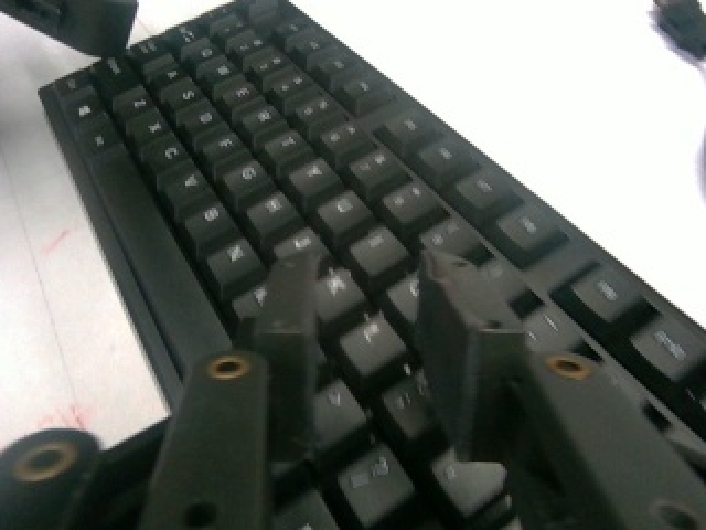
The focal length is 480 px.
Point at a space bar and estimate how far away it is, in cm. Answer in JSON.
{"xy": [190, 327], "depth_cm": 13.9}
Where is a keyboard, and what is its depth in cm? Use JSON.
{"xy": [252, 153], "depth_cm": 18.0}
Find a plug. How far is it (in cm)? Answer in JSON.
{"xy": [685, 23], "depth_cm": 21.8}
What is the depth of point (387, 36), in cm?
24.3
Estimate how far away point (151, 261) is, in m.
0.15
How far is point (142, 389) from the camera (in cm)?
14.8
